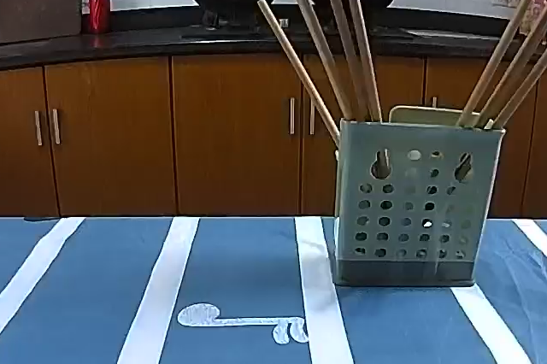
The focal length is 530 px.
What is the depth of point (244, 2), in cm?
156.1
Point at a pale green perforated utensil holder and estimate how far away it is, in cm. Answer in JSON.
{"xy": [413, 196], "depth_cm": 40.8}
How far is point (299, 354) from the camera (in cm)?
35.7
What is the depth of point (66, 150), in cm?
151.4
